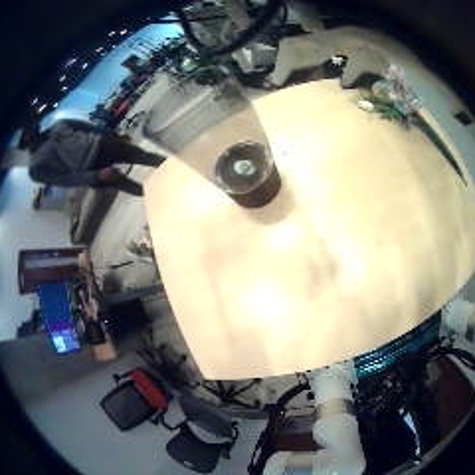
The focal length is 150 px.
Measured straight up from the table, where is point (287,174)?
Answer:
Its height is 0.000 m.
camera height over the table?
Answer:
The camera is at 0.316 m.
